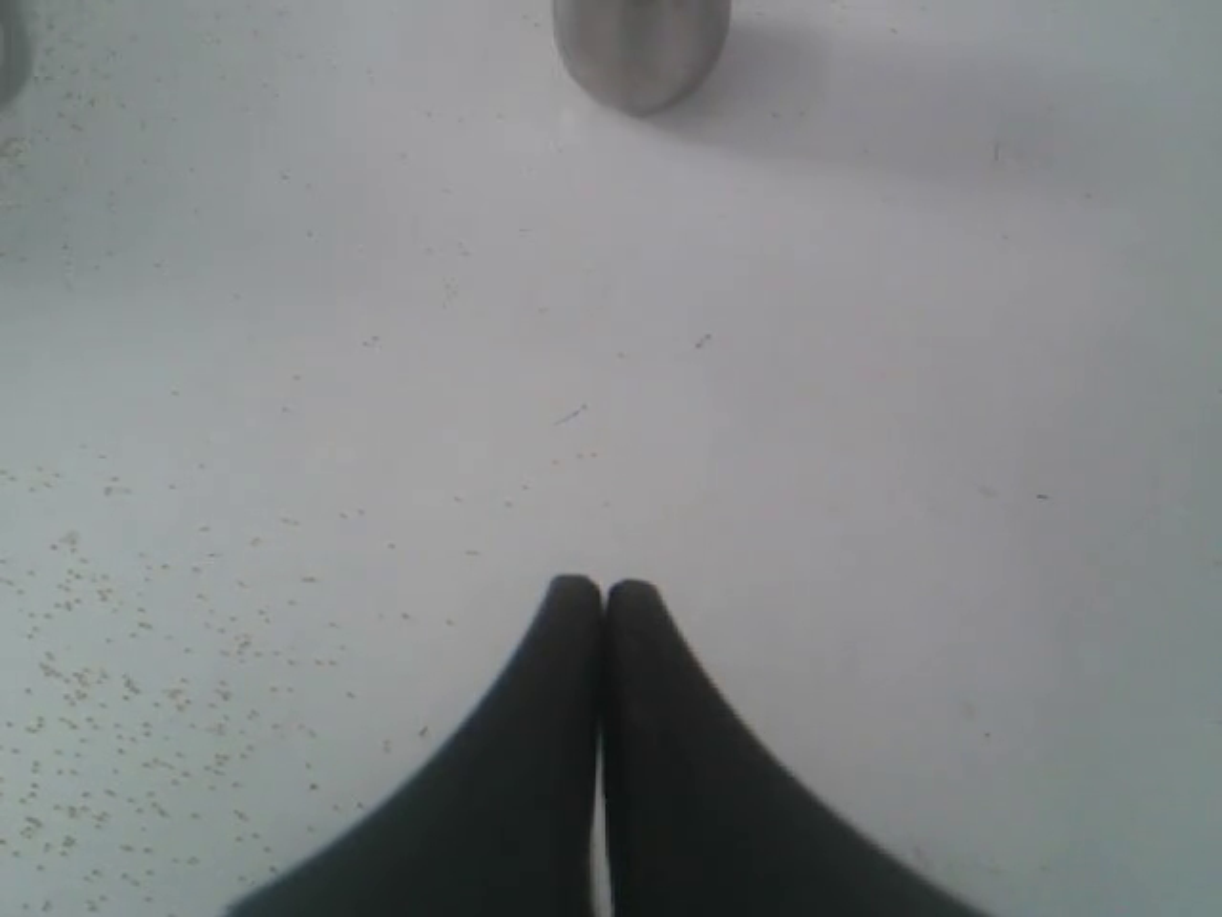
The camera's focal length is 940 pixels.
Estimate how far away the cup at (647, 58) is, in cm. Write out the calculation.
True size ≈ 6.7 cm
Opposite edges: (560, 58), (718, 58)
Apparent size = 718 − 560 = 158 px
Distance from the camera = focal length × true size / apparent size = 940 × 6.7 / 158 = 39.9 cm
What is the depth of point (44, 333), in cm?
37.5
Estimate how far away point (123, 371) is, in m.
0.371
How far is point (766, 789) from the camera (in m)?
0.074
